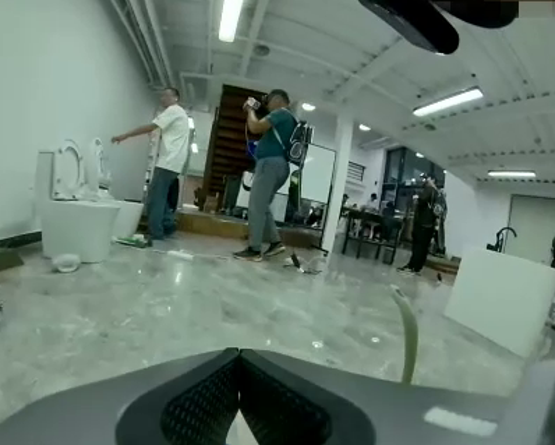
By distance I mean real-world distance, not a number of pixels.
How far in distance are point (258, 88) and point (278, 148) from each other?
177.0 cm

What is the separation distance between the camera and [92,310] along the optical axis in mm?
562

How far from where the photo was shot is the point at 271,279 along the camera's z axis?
1405 mm

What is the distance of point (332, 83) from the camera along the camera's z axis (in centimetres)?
268.9

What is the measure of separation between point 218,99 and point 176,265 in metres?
3.228

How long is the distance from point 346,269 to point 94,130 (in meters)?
3.027

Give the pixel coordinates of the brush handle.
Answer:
[407, 335]

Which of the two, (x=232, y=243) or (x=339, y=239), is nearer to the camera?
(x=232, y=243)

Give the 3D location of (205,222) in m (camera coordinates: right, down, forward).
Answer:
(-0.960, -0.014, 2.738)

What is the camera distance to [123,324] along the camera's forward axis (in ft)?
1.821

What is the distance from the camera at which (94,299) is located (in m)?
0.633

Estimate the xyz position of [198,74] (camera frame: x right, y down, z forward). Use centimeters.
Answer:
(-103.4, -216.8, 264.5)

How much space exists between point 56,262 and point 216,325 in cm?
91.4

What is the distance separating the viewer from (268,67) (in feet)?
8.479

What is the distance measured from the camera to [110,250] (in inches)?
49.69

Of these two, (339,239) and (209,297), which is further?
(339,239)

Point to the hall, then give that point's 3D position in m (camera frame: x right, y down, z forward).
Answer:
(269, 172), at (-0.058, -0.418, 1.764)

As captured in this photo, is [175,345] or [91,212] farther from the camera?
[91,212]

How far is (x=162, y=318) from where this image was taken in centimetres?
66.7
